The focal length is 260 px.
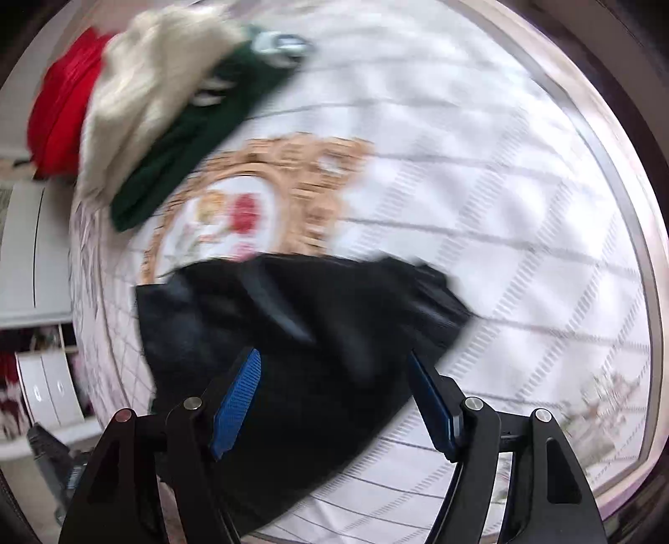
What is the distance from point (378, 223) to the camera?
24.8cm

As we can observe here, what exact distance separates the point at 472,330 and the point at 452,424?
17.2 centimetres

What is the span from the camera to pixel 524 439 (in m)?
0.061

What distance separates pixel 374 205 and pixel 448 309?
0.123 meters

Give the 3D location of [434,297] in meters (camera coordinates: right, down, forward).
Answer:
(0.090, 0.012, 0.217)

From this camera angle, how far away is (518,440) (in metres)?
0.062

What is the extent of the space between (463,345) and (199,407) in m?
0.223

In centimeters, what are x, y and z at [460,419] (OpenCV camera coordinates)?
(4.3, 4.6, 7.1)

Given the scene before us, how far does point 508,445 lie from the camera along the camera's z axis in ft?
0.206

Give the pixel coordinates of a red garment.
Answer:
(59, 113)

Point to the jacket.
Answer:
(301, 343)

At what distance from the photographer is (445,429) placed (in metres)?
0.071

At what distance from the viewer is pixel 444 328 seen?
0.213m

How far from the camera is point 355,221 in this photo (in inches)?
10.10

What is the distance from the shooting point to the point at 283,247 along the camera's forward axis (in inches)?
11.29
